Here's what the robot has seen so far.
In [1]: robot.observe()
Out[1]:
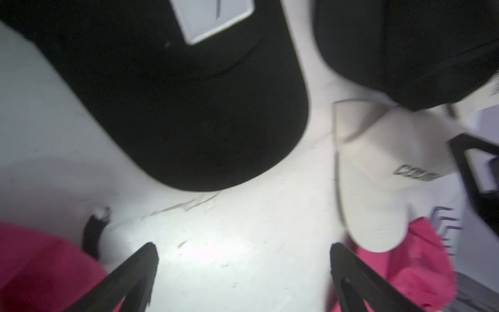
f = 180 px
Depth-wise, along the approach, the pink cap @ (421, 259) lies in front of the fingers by 0.11 m.
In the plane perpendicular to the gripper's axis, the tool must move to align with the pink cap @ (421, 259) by 0.27 m right and 0.17 m down.
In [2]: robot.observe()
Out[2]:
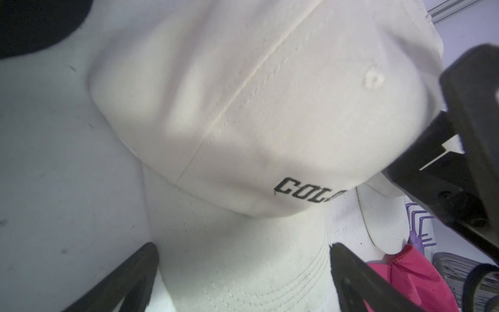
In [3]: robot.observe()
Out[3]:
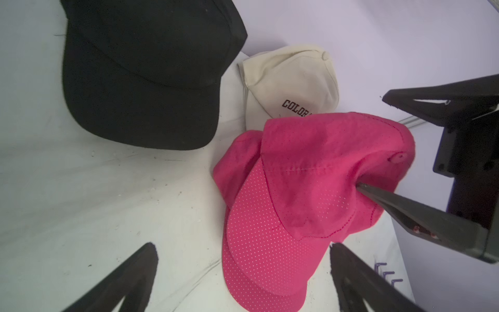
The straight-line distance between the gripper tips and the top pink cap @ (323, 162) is 0.12 m.
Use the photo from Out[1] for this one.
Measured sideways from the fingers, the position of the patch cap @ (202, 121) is 0.03 m left.
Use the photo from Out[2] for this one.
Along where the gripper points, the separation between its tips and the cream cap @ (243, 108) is 0.01 m.
